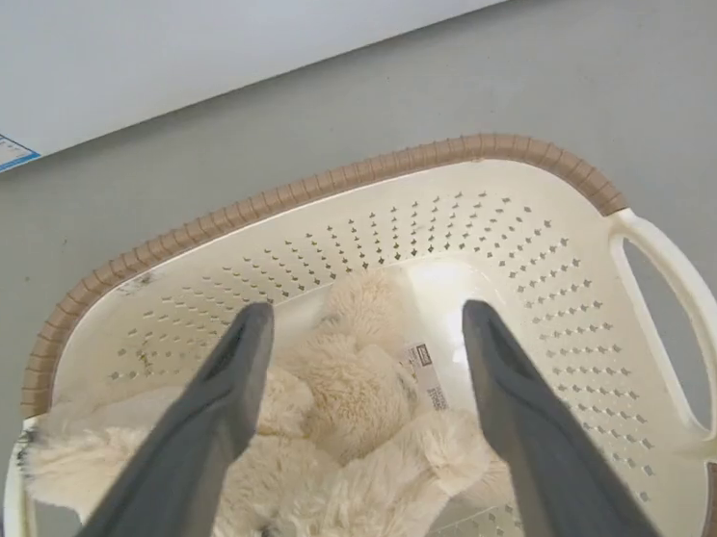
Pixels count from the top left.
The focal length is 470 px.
Query: Roughly how far is the spot at (x=141, y=202) from the cream-beige plush toy at (x=344, y=492) in the actual scene? No need to be exact.
Result: approx. 325 mm
Query: Roughly how far is the spot at (x=278, y=242) from the spot at (x=147, y=16) in the actual scene? No need to be exact.
Result: approx. 165 mm
Query: Roughly how far is the spot at (x=147, y=171) from the spot at (x=490, y=55) in the actual scene? No need to be exact.
Result: approx. 310 mm
Query: Roughly how far is the spot at (x=487, y=63) from the spot at (x=629, y=176) in the actual scene? No need to be exact.
Result: approx. 153 mm
Query: Along the viewing direction, how far away is the cream-beige plush toy at (x=344, y=492)? No need to be exact.
Result: approx. 185 mm
Query: Estimate the distance from the camera to the spot at (x=147, y=16). No need to be exact.
Result: approx. 300 mm
Query: Estimate the distance from the camera to the spot at (x=147, y=171). No need to be exact.
Result: approx. 418 mm
